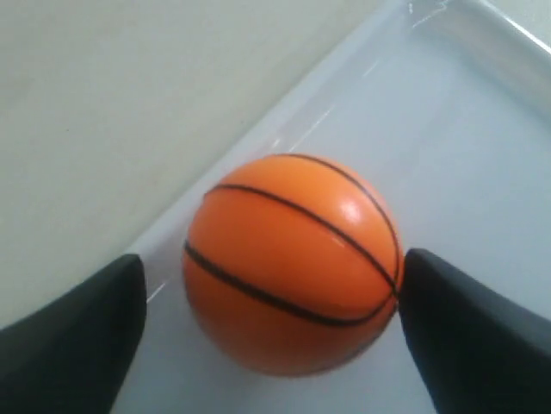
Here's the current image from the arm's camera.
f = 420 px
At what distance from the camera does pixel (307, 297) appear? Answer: 96 mm from the camera.
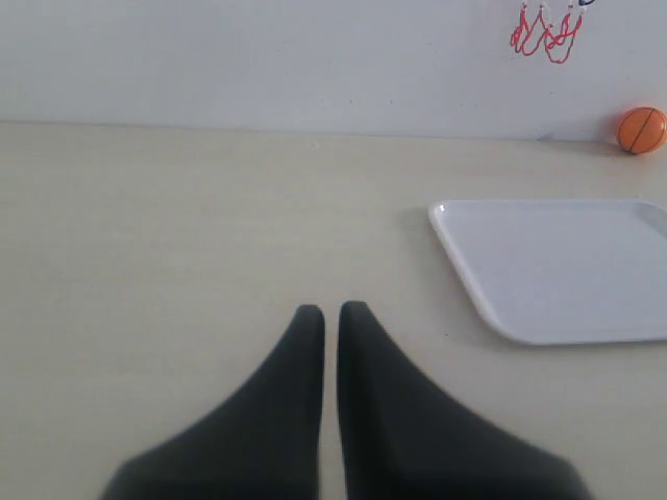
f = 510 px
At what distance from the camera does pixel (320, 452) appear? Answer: 298 mm from the camera.
